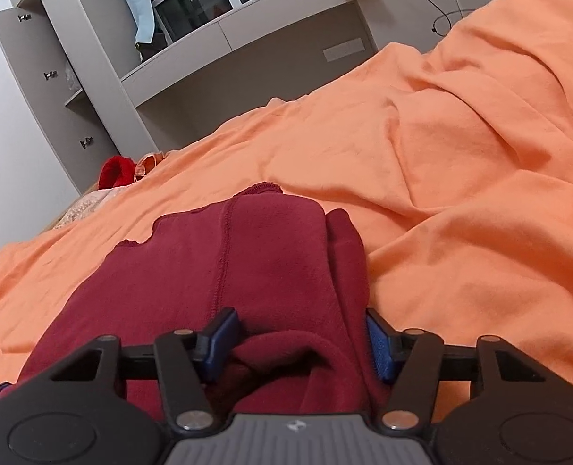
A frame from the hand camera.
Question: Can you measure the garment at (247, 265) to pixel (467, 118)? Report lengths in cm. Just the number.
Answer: 20.8

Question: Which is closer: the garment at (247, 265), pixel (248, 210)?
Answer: garment at (247, 265)

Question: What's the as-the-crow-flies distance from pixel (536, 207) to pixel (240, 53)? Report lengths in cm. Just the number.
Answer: 224.1

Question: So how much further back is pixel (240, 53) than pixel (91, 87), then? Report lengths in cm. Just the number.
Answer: 26.9

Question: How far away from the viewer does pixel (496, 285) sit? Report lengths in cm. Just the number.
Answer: 13.2

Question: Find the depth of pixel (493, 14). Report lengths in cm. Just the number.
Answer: 32.1

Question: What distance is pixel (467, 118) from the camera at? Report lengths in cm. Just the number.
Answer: 24.1

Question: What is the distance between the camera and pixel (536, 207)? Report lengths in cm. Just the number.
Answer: 16.1

